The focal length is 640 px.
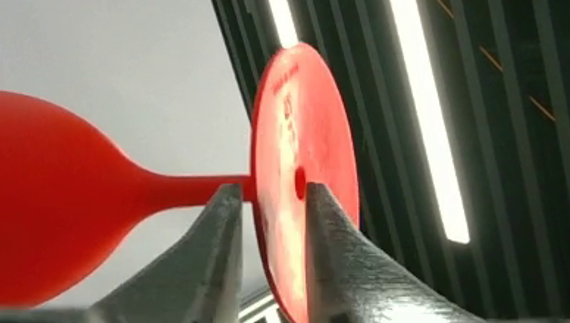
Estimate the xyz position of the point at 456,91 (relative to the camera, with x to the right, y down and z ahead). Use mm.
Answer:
(563, -231, 2079)

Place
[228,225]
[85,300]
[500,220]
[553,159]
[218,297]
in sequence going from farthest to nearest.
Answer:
[500,220] → [553,159] → [85,300] → [228,225] → [218,297]

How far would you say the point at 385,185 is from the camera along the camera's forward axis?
2554mm

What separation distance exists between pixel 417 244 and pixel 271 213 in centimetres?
247.1

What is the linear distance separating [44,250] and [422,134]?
213.4 cm

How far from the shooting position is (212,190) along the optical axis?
0.17m

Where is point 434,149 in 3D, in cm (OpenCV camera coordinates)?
(51.8, -4.5, 220.9)

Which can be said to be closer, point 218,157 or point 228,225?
point 228,225

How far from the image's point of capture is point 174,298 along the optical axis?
0.08 metres

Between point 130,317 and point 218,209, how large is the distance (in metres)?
0.05

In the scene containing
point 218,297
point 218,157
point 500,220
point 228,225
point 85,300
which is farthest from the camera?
point 500,220

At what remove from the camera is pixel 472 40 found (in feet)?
6.28

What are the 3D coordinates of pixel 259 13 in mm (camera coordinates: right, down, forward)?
(-113, -651, 2758)

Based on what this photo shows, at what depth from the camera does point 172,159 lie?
0.94 meters

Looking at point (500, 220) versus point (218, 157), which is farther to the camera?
point (500, 220)

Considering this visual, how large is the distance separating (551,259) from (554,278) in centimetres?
6.8

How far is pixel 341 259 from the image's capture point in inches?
3.86

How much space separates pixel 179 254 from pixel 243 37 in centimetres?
285.8

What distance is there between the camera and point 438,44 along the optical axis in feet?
6.77

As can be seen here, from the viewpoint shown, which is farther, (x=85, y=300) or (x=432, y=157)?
(x=432, y=157)

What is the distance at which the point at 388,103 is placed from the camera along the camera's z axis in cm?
235.1

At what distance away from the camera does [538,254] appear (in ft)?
6.82

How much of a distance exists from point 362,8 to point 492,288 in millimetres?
1108
